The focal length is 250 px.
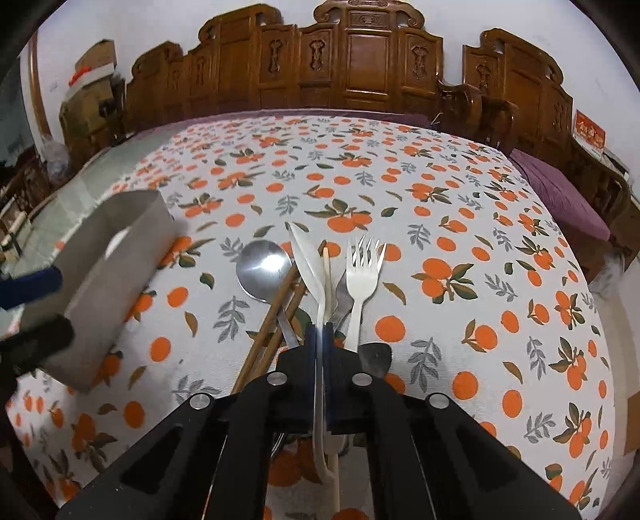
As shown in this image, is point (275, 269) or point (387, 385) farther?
point (275, 269)

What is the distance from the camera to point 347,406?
70mm

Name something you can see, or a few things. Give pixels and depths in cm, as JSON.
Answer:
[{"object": "tray", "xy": [120, 256], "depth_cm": 15.6}, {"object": "white spoon", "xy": [306, 256], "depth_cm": 15.5}]

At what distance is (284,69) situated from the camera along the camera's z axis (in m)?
0.919

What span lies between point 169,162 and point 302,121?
0.983ft

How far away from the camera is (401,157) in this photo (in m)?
0.345

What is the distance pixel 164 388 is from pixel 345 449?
0.413 feet

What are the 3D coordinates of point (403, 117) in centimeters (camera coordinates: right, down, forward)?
(36.7, -65.5, 86.9)

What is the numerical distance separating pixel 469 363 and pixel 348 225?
0.534 feet

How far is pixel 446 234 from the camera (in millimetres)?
224

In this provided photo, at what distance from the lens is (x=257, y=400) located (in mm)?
68

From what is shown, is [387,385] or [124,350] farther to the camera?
[124,350]

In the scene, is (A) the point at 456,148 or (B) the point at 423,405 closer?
(B) the point at 423,405

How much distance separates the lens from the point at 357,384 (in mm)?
76

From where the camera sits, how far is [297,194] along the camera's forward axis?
27.3 cm

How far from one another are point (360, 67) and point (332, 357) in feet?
4.076

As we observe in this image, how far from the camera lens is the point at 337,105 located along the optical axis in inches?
38.38

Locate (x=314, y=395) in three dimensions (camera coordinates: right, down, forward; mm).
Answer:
(-1, 42, 75)
